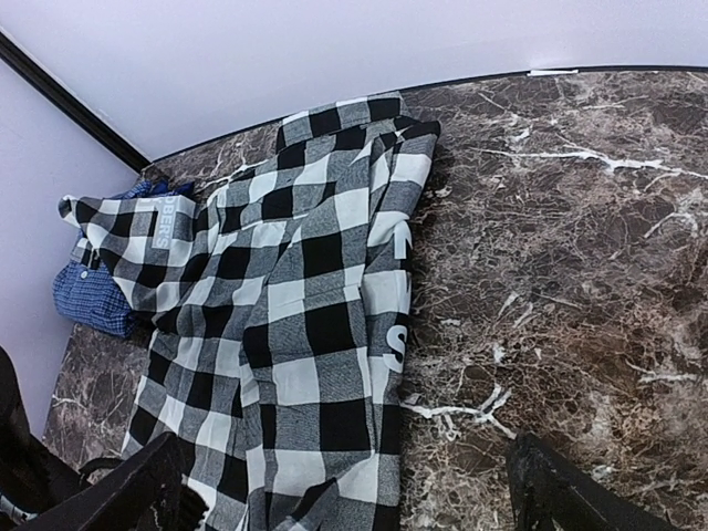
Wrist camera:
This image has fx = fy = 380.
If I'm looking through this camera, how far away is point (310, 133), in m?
0.440
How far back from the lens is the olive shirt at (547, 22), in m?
not in frame
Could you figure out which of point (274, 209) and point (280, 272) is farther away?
point (274, 209)
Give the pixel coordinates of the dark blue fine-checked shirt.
(94, 293)
